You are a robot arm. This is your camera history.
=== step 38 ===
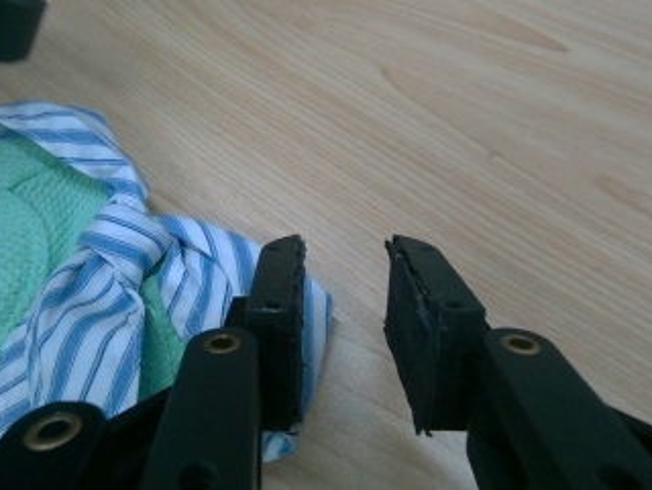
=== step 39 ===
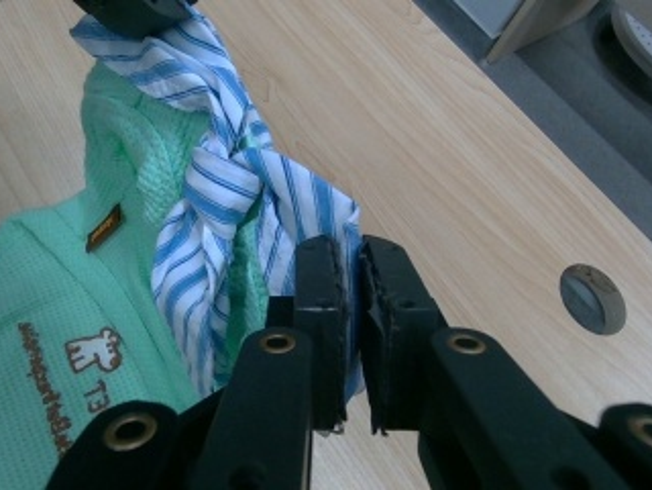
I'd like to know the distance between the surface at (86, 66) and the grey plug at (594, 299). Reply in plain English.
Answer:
Straight-line distance, the surface at (86, 66) to the grey plug at (594, 299): 36.5 cm.
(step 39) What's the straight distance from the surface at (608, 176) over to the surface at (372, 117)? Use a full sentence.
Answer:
Measured point to point, the surface at (608, 176) and the surface at (372, 117) are 113.5 cm apart.
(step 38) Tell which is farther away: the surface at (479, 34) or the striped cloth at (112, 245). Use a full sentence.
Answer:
Comparing the striped cloth at (112, 245) and the surface at (479, 34), the more distant object is the surface at (479, 34).
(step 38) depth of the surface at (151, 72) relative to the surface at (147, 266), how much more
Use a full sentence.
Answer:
The depth of the surface at (151, 72) exceeds that of the surface at (147, 266) by 6.0 cm.
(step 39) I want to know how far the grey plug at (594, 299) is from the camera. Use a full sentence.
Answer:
The range from the camera to the grey plug at (594, 299) is 30.1 cm.
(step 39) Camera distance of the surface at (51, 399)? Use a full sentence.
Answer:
Looking through the camera, the surface at (51, 399) is about 19.0 cm away.
